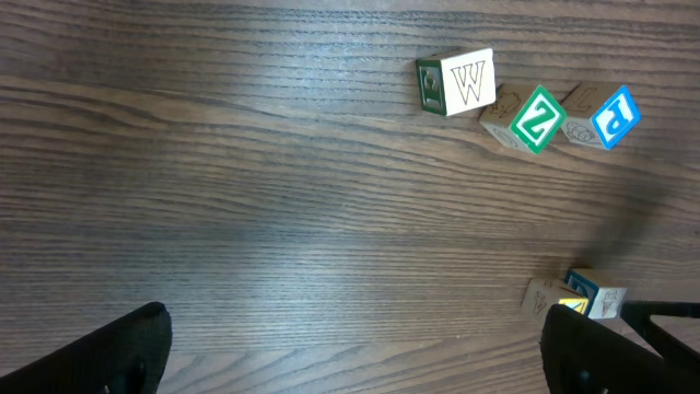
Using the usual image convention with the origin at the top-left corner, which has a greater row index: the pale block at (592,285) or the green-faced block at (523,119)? the pale block
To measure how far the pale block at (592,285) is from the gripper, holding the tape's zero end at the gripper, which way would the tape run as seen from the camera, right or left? right
